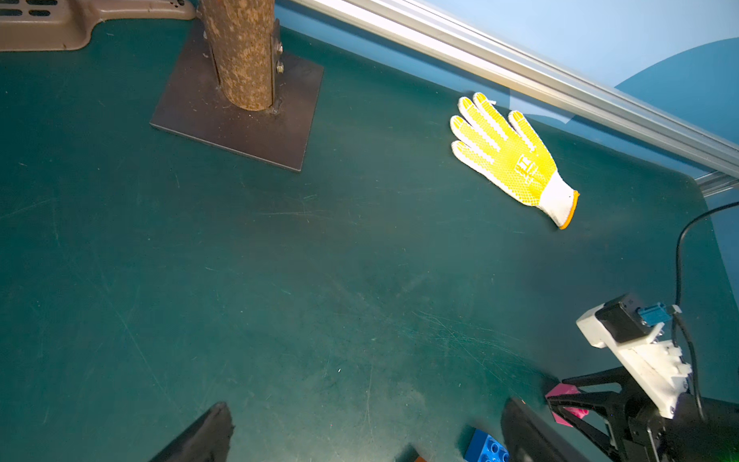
depth from camera for point (x=296, y=88)
330 millimeters
Could you estimate how far point (x=387, y=107) is from the camera?
365 millimeters
What distance is point (x=80, y=382) from the camera at?
195 millimeters
Quick check: how far is point (x=80, y=382) from point (x=625, y=262)?
669 millimeters
